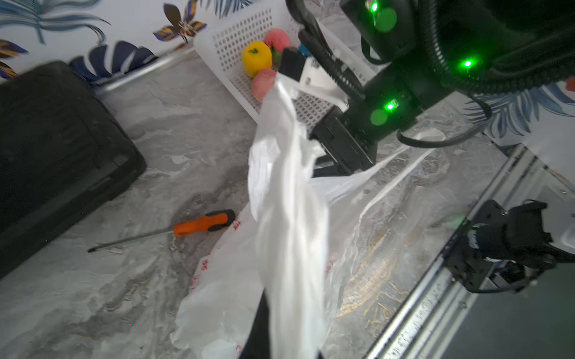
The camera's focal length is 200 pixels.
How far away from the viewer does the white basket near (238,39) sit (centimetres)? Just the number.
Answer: 45.3
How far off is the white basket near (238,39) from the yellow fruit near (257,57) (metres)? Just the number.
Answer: 0.064
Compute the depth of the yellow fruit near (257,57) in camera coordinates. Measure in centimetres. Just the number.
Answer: 44.7
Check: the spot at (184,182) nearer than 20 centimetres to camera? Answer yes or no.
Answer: no
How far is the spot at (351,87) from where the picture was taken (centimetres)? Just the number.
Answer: 19.0
